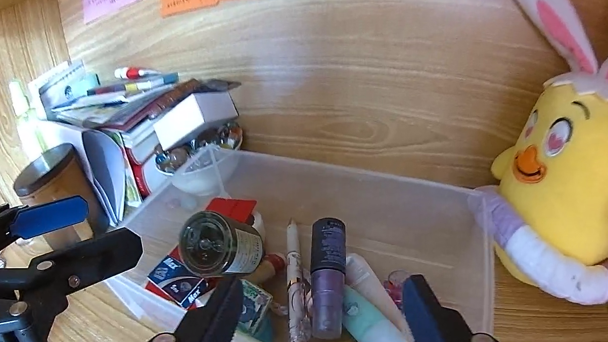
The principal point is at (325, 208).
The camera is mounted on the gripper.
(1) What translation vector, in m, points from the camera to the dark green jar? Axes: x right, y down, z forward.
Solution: (-0.062, 0.023, 0.172)
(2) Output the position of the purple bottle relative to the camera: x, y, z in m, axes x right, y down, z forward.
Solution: (0.005, 0.034, 0.214)
